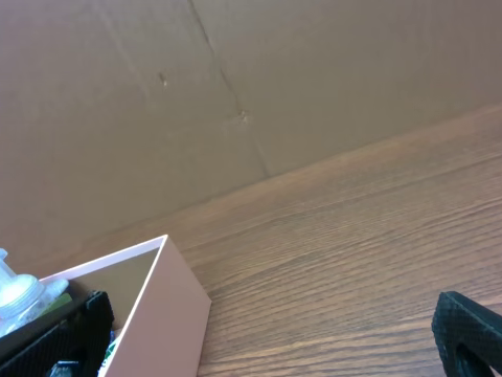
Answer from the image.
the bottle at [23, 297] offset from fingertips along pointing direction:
180 millimetres
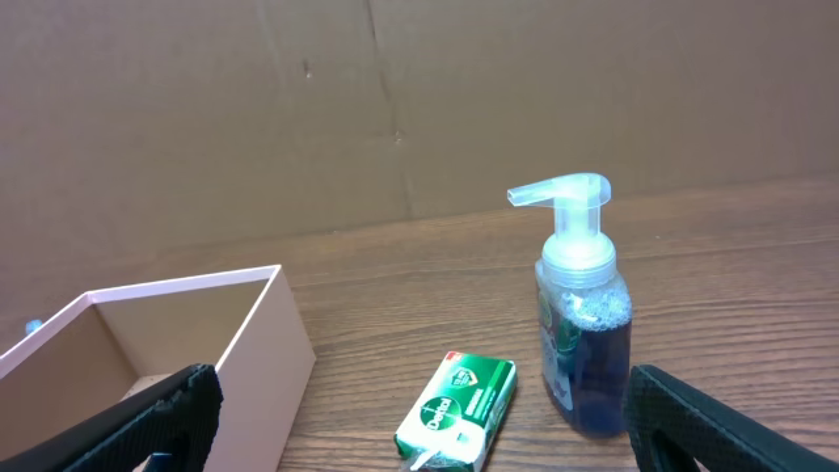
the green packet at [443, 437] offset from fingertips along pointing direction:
119 millimetres
